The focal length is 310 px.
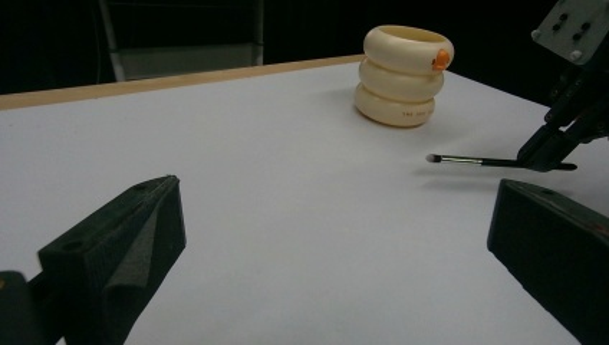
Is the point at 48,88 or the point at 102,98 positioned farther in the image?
the point at 48,88

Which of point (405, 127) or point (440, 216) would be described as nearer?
point (440, 216)

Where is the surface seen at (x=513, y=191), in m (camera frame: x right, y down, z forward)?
(0.056, 0.005, 0.084)

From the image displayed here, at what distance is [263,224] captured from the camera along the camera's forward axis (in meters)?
0.228

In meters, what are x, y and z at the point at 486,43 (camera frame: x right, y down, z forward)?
(0.497, -0.354, 0.848)

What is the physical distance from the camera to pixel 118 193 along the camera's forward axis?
0.237 m

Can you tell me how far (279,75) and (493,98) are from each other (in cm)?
35.5

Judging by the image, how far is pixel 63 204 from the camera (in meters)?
0.222

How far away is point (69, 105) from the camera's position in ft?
1.130

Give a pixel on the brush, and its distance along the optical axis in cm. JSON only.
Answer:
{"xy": [476, 160], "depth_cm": 29.3}

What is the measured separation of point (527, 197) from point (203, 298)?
16.4 cm

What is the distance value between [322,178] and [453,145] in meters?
0.179

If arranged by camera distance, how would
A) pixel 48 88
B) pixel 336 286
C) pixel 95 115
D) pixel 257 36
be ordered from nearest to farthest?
pixel 336 286 < pixel 95 115 < pixel 48 88 < pixel 257 36

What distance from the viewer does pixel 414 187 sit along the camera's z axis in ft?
0.939

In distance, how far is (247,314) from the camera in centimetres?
17.2

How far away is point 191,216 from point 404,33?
33.3cm

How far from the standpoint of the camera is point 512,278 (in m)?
0.211

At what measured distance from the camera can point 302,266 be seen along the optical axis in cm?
20.2
